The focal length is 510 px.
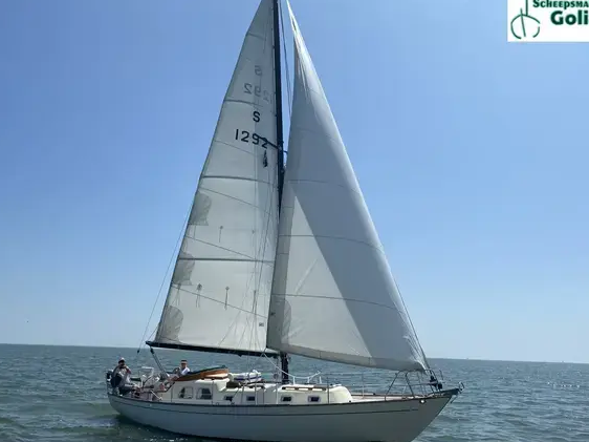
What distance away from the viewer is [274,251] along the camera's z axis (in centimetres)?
1965

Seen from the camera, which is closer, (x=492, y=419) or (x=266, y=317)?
(x=266, y=317)

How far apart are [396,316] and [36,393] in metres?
25.9

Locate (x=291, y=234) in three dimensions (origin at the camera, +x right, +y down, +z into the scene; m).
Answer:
(-0.08, 0.45, 17.07)

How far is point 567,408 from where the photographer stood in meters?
32.1

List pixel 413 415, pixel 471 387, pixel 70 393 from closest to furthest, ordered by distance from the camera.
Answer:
pixel 413 415 → pixel 70 393 → pixel 471 387

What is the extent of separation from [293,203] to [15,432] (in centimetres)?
1372

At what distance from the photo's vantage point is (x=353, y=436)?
15098mm

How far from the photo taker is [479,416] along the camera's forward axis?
26789 mm

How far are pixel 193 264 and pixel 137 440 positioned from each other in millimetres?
6479

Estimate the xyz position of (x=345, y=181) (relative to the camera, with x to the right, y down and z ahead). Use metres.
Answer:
(1.71, -1.34, 17.28)

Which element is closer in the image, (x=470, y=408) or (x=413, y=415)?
(x=413, y=415)

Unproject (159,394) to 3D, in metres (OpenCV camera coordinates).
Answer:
(-4.94, 6.35, 18.92)

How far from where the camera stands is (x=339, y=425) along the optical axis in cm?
1506

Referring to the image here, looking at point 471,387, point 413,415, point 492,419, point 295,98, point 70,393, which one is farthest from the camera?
point 471,387

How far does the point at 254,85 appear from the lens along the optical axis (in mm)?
20557

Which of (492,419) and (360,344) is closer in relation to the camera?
(360,344)

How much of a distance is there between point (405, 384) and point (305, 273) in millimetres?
4787

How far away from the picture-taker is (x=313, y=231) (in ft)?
55.3

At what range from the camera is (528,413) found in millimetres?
28955

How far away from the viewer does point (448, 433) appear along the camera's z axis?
21574 mm

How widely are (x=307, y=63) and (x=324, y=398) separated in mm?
11604

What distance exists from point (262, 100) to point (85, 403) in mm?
18911
